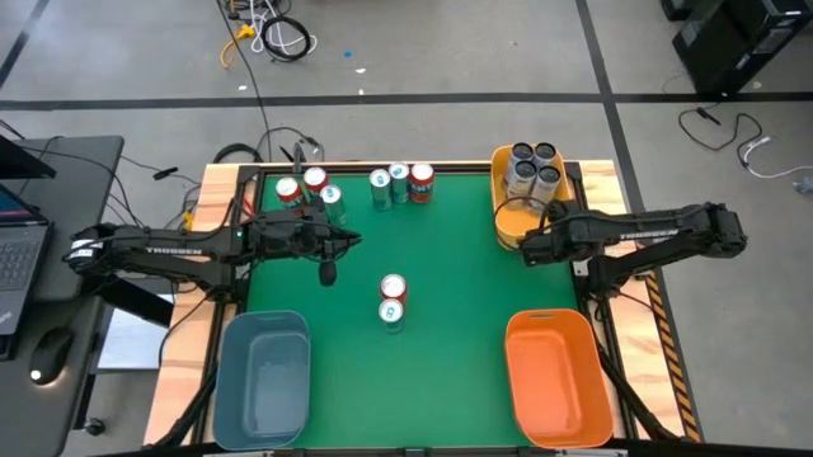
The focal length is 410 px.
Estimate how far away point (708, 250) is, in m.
0.694
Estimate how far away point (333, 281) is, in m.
0.817
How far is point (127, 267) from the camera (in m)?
0.770
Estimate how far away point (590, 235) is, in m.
0.701
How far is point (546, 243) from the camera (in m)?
0.778
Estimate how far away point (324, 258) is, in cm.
83.6
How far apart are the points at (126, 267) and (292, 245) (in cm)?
31.3
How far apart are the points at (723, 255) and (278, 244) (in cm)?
79.5
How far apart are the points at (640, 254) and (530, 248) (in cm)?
24.9
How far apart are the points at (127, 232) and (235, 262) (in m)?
0.183
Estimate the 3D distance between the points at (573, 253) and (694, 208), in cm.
20.4
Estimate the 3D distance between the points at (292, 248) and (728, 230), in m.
0.789
